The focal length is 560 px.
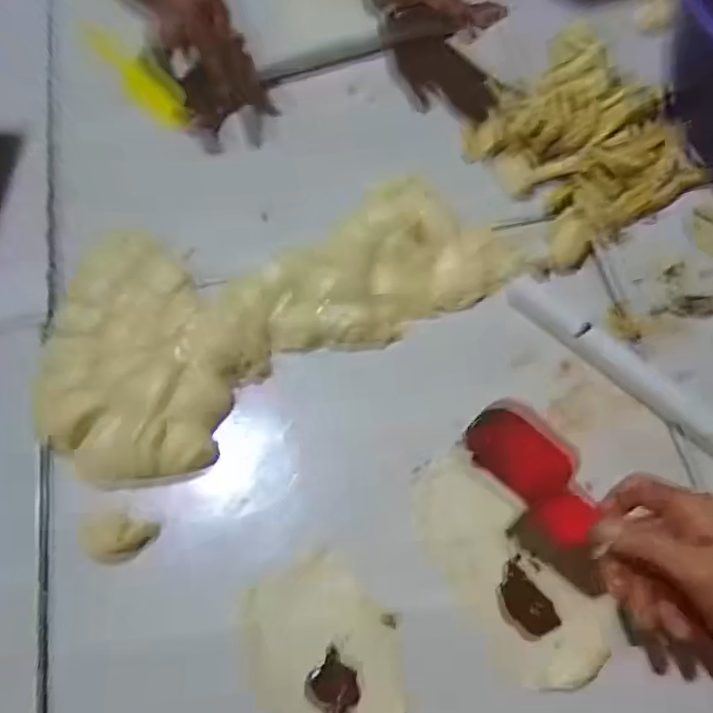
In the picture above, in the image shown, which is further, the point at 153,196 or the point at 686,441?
the point at 153,196

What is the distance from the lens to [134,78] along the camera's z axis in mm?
615

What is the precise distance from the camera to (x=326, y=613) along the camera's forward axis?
39.4 centimetres

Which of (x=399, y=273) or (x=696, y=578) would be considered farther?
(x=399, y=273)

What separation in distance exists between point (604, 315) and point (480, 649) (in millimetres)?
299

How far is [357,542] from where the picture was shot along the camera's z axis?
417mm

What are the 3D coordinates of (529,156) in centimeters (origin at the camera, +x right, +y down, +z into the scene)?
(16.8, -19.3, 54.7)

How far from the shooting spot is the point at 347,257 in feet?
1.707

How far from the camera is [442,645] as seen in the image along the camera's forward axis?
1.287ft

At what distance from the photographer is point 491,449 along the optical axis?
1.094 feet

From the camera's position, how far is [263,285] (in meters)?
0.507

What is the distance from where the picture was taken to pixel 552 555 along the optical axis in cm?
39.8

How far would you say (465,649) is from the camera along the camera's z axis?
39.3cm

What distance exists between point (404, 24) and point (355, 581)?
20.15 inches

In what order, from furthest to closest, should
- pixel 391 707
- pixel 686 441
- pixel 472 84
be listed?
pixel 472 84
pixel 686 441
pixel 391 707

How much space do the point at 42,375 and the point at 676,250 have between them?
0.564 metres

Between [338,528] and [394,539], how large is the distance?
4.4 cm

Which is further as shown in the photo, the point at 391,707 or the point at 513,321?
the point at 513,321

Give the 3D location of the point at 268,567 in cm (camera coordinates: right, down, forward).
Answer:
(-6.5, 15.7, 41.2)

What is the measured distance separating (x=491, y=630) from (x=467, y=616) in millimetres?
20

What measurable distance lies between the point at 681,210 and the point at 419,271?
0.256 m

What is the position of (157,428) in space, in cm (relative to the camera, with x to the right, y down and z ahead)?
(-15.7, 5.8, 45.5)

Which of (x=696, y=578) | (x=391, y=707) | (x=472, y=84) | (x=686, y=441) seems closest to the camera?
(x=696, y=578)
